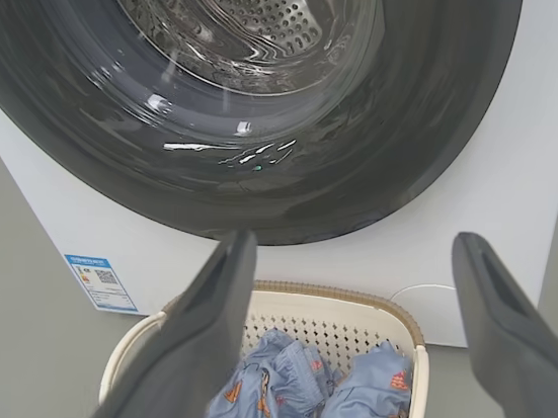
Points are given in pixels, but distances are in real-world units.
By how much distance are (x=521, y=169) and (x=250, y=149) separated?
241mm

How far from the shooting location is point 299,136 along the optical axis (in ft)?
1.429

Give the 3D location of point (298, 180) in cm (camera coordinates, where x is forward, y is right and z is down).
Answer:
(43.9, 1.7, -2.5)

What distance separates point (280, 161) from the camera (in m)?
0.444

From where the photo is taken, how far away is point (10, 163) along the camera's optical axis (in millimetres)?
602

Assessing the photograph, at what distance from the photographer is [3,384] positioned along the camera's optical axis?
714 mm

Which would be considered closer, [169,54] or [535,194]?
[535,194]

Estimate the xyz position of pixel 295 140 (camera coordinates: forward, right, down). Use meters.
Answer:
(0.437, 0.014, -0.061)

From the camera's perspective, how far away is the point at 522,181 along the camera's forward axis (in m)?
0.418

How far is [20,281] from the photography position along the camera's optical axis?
87.4cm

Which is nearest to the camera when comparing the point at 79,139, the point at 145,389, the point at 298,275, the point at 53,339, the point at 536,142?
the point at 145,389

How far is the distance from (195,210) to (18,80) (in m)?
0.196

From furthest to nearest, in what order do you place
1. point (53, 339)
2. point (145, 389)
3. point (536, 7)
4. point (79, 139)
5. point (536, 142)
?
point (53, 339)
point (79, 139)
point (536, 142)
point (536, 7)
point (145, 389)

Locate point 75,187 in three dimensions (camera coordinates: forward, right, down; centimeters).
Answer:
(59.1, -22.8, -2.4)

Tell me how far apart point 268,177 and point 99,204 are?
24.4 cm

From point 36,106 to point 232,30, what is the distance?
0.196 m

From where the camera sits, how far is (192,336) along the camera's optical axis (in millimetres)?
81

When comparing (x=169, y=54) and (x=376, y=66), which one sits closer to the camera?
(x=376, y=66)

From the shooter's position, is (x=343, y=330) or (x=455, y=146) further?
(x=343, y=330)

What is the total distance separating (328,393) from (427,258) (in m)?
0.181

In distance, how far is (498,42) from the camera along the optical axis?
0.990ft

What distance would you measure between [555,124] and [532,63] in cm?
5.8

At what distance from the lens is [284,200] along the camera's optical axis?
0.456 m
